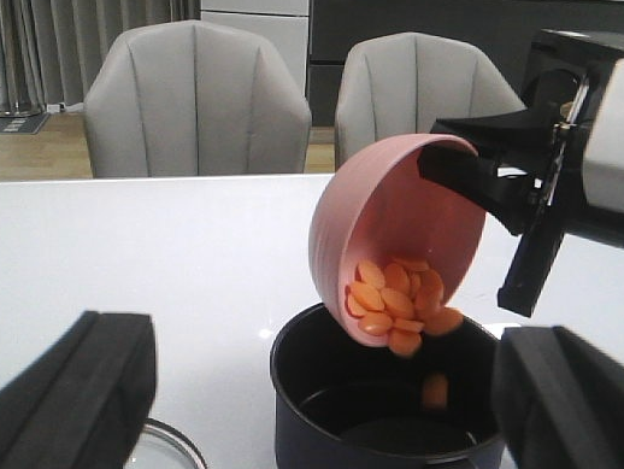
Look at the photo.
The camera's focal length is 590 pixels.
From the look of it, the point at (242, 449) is 0.441 m from the camera.
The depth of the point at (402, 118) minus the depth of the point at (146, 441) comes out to 0.970 m.
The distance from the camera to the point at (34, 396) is 0.081 m.
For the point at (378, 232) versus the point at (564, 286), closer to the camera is the point at (378, 232).
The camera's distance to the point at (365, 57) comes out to 1.358 m.
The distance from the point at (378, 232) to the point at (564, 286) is 0.384 m.
